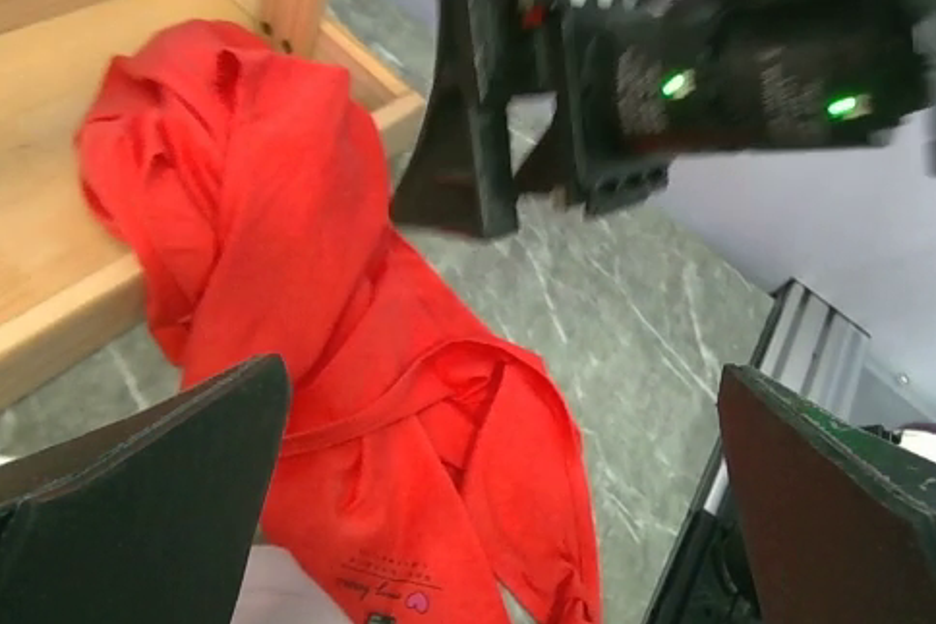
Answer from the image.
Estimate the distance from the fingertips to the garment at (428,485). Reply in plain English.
roughly 0.313 meters
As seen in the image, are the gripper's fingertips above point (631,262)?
no
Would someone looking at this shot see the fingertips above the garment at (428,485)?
yes
